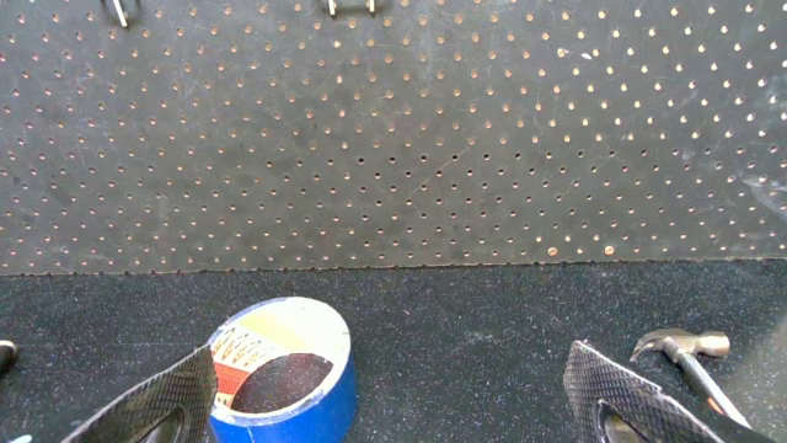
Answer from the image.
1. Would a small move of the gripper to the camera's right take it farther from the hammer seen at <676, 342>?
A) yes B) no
B
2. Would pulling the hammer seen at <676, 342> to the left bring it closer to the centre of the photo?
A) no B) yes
B
